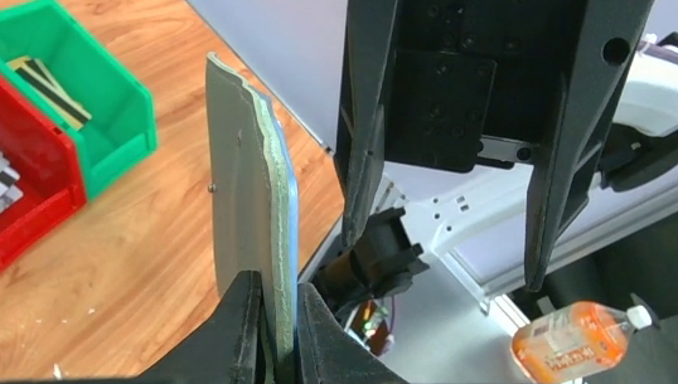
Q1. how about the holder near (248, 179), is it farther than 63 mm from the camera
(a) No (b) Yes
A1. b

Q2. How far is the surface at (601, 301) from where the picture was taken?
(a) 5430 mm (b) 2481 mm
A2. b

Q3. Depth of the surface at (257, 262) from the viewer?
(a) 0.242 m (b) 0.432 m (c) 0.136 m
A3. c

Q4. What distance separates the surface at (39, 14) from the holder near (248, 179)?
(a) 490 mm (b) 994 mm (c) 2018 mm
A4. a

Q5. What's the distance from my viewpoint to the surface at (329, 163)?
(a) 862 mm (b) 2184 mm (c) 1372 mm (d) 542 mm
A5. a

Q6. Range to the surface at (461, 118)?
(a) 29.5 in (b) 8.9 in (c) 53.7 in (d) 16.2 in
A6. b

